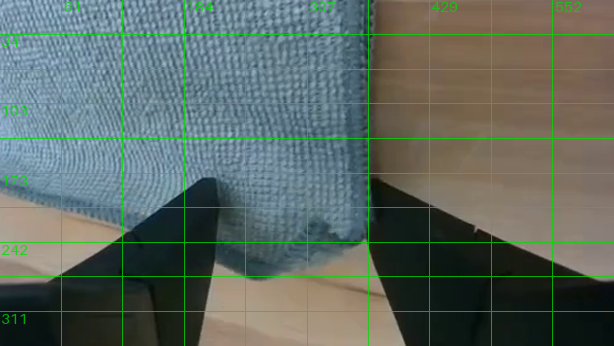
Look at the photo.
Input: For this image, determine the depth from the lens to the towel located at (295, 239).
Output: 0.114 meters.
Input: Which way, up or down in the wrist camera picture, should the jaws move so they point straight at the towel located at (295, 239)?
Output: Down.
